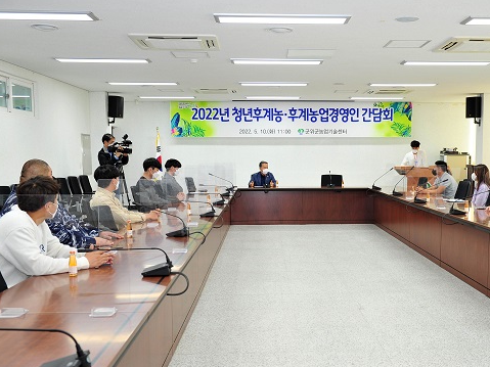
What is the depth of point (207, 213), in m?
6.996
